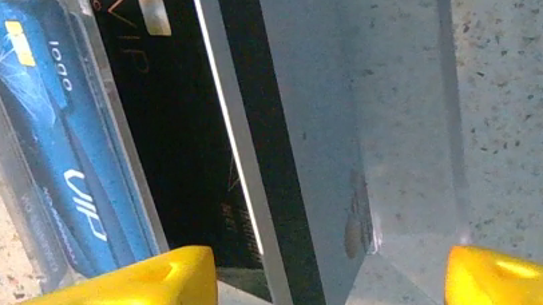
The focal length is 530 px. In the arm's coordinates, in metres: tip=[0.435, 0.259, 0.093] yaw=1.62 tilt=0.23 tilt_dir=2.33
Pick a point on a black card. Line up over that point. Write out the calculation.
Black card: pixel (161, 113)
Going straight down, the gripper lands at: (315, 219)
Gap right in the image ≈ -0.032 m
Gap up in the image ≈ 0.018 m
Image right, in the arm's axes = (cos(yaw), sin(yaw)) = (cos(1.62), sin(1.62)) = (-0.049, 0.999)
Image up, in the arm's axes = (-sin(yaw), cos(yaw)) = (-0.999, -0.049)
Move = gap right * image right + gap up * image up = -0.032 * (-0.049, 0.999) + 0.018 * (-0.999, -0.049) = (-0.016, -0.033) m
Target = tip + move = (0.435, 0.259) + (-0.016, -0.033) = (0.419, 0.226) m
Length of the move = sqrt((-0.016)^2 + (-0.033)^2) = 0.037 m
Already lined up (within 0.02 m)? 0.037 >= 0.02, so no
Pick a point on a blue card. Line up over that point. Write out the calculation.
Blue card: pixel (40, 126)
Going straight down, the gripper lands at: (315, 219)
Gap right in the image ≈ -0.065 m
Gap up in the image ≈ 0.010 m
Image right, in the arm's axes = (cos(yaw), sin(yaw)) = (cos(1.62), sin(1.62)) = (-0.049, 0.999)
Image up, in the arm's axes = (-sin(yaw), cos(yaw)) = (-0.999, -0.049)
Move = gap right * image right + gap up * image up = -0.065 * (-0.049, 0.999) + 0.010 * (-0.999, -0.049) = (-0.007, -0.065) m
Target = tip + move = (0.435, 0.259) + (-0.007, -0.065) = (0.428, 0.194) m
Length of the move = sqrt((-0.007)^2 + (-0.065)^2) = 0.065 m
Already lined up (within 0.02 m)? 0.065 >= 0.02, so no
